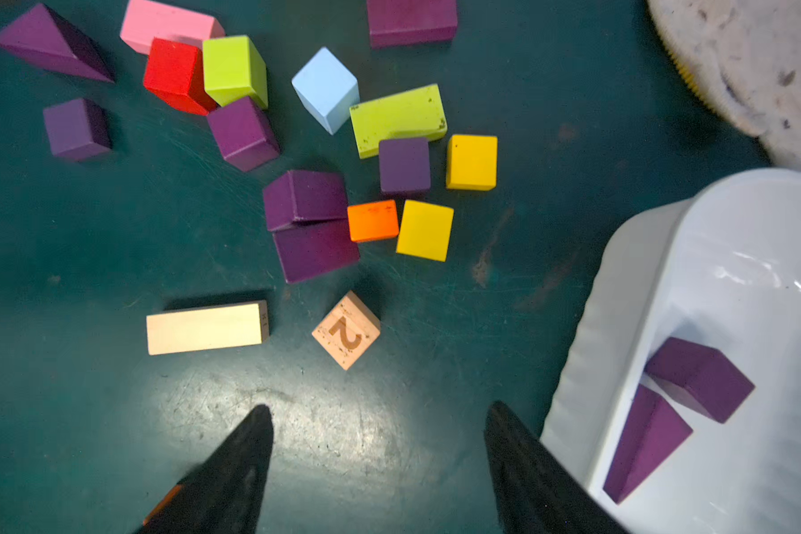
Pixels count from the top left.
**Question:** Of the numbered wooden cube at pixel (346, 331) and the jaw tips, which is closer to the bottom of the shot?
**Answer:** The jaw tips

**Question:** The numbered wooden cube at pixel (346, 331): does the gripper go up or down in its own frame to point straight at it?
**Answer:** down

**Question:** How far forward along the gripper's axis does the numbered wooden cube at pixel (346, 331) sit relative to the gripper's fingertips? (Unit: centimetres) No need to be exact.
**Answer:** 8

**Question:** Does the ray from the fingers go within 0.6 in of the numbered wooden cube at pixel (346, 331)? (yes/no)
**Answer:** No

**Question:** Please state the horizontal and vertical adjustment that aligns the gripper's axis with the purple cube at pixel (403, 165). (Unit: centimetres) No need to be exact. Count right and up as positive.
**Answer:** (2, 5)

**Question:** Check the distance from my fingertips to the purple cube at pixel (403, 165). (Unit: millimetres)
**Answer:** 134

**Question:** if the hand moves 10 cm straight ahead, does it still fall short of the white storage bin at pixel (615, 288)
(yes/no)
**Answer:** No

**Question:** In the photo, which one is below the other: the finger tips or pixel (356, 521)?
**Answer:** Pixel (356, 521)

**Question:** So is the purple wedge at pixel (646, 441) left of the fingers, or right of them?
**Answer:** right

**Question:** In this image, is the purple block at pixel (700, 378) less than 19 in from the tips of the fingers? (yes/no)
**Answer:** Yes

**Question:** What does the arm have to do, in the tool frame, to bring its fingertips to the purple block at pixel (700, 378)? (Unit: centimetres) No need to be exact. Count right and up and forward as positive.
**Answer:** (19, -5, 6)

